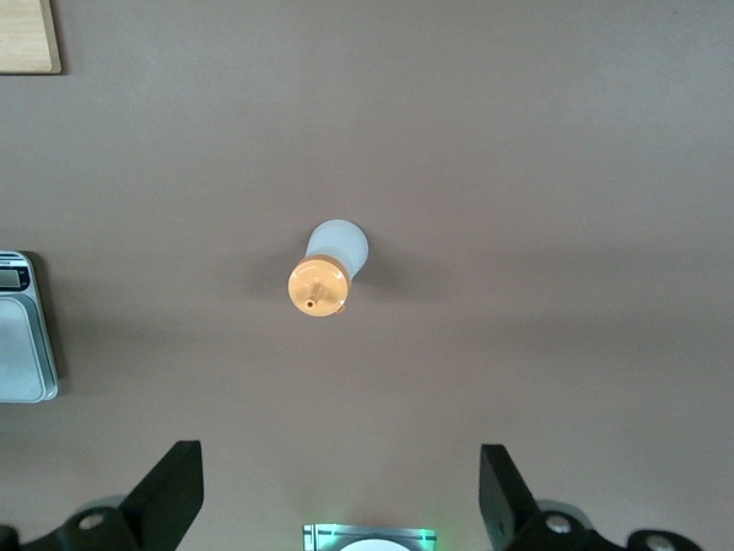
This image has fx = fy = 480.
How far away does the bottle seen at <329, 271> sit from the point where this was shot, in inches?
16.2 in
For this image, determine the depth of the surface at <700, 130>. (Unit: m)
0.505 m
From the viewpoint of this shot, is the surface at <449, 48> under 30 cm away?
No
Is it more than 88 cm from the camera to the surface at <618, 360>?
No
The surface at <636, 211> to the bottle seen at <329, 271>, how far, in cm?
36.8 cm
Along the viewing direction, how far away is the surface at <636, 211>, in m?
0.534 m
